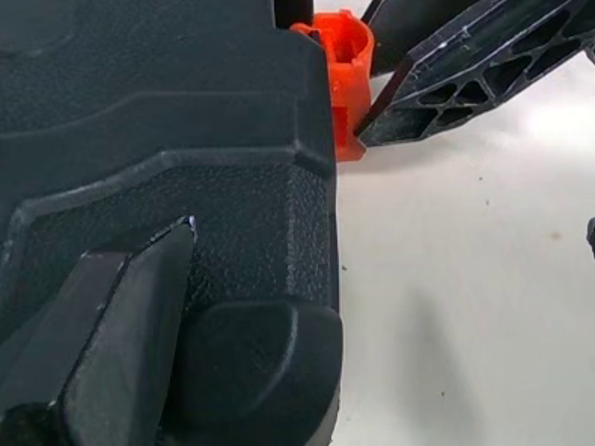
(1) How far does the latch at (345, 71) lie from the point of view of this shot?
A. 32.3 centimeters B. 7.7 centimeters C. 3.8 centimeters D. 15.8 centimeters
Solution: D
(2) At what distance from the camera does the surface at (449, 142) appear?
A. 18.4 centimeters B. 32.2 centimeters
Solution: A
(3) How far is the surface at (175, 372) from where the picture was taken?
A. 20.8 centimeters B. 9.6 centimeters
Solution: B
(4) Which has the lower depth value, the surface at (565, 225) or the surface at (15, 219)?
A. the surface at (15, 219) B. the surface at (565, 225)
Solution: A
(5) Of the surface at (568, 51) and the surface at (249, 419), which one is farther from the camera?
A. the surface at (568, 51) B. the surface at (249, 419)
Solution: A
